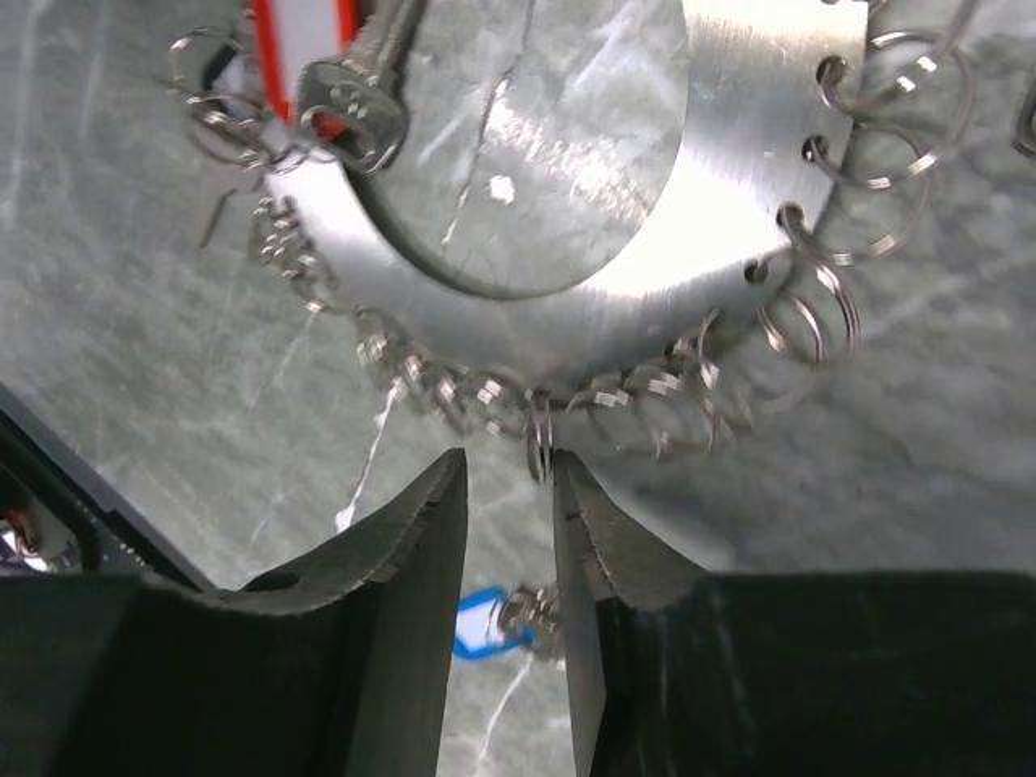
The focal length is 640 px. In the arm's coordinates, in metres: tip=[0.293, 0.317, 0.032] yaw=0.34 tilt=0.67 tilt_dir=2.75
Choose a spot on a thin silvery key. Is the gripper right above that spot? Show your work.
Thin silvery key: pixel (347, 89)
Where the gripper would land: (542, 434)
Error right in the picture ≈ -0.047 m
Error up in the picture ≈ 0.080 m
Picture right, in the arm's axes = (cos(yaw), sin(yaw)) = (cos(0.34), sin(0.34)) = (0.943, 0.333)
Picture up, in the arm's axes = (-sin(yaw), cos(yaw)) = (-0.333, 0.943)
Move = error right × picture right + error up × picture up = -0.047 × (0.943, 0.333) + 0.080 × (-0.333, 0.943) = (-0.071, 0.060) m
Goal = tip + move = (0.293, 0.317) + (-0.071, 0.060) = (0.222, 0.377) m
Length of the move = √((-0.071)² + 0.060²) = 0.093 m
Lined up (within 0.02 m)? 0.093 ≥ 0.02, so no
